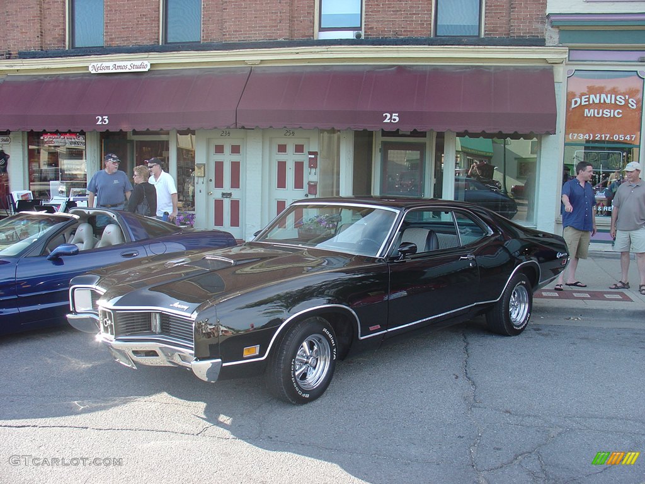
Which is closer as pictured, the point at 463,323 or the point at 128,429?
the point at 128,429

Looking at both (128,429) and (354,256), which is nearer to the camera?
(128,429)

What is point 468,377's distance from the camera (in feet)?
16.4

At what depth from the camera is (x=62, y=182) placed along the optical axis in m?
13.9

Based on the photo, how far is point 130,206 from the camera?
9008mm

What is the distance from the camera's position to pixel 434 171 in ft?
39.6

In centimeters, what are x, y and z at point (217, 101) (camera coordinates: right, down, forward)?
(-206, -276, 1170)

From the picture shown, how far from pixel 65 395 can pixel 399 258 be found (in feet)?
9.18

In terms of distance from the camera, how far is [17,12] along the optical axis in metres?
13.6

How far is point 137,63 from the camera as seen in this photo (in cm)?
1256

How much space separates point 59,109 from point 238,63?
3.90m

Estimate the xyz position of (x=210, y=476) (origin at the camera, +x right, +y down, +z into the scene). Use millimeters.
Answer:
(-624, 1302, 3312)

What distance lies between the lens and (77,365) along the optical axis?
5207 mm

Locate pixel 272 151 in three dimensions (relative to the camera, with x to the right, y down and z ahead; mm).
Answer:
(-1059, -1912, 12633)

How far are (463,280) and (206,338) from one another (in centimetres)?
269

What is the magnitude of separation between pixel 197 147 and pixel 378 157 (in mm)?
3919

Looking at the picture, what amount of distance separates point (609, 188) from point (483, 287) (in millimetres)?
6880

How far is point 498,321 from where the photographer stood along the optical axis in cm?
607

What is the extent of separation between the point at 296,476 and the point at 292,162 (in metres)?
9.70

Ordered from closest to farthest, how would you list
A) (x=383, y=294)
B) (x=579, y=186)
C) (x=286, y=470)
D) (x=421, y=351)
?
(x=286, y=470), (x=383, y=294), (x=421, y=351), (x=579, y=186)

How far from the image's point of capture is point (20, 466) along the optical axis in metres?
3.40

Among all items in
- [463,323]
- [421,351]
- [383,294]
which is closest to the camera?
[383,294]
